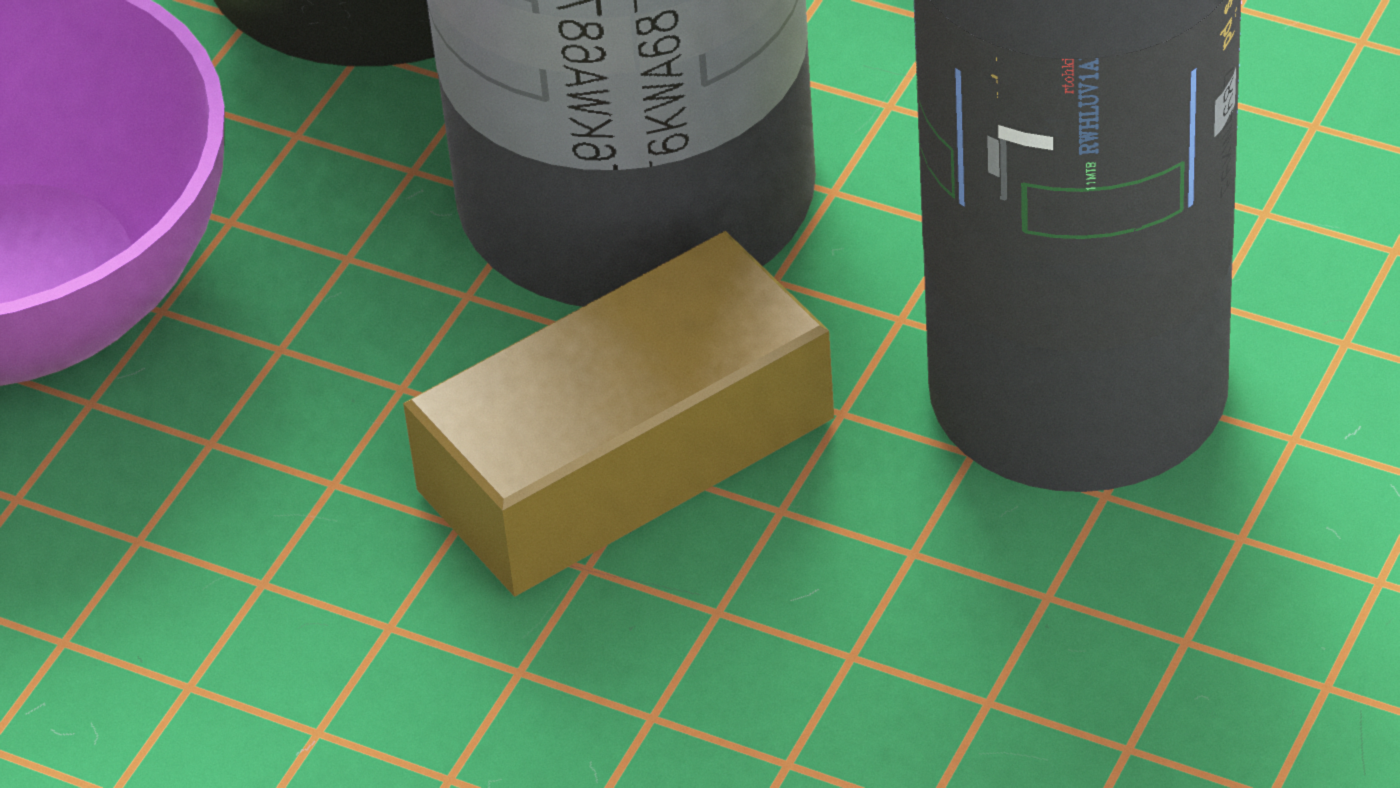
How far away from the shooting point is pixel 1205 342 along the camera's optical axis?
887mm

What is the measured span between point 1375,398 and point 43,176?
283mm

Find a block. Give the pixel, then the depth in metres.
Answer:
(620, 411), 0.885 metres

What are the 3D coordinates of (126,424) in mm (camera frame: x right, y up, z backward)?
(-116, -6, -929)

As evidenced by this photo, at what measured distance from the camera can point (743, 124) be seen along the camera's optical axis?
917mm

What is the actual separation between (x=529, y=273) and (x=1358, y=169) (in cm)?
17.4

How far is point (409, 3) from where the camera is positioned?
986 mm

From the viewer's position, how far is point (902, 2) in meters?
1.002

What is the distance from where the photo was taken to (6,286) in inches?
37.51

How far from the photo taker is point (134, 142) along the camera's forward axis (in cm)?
96.3

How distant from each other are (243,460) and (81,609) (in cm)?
4.8

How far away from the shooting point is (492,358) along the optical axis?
2.943 ft

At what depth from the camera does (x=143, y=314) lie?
922mm

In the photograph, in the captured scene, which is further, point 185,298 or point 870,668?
point 185,298

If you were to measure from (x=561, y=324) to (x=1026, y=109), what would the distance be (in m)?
0.119

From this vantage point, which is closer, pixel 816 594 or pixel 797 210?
pixel 816 594

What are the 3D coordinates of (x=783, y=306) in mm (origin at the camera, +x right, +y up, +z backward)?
(16, 17, -902)
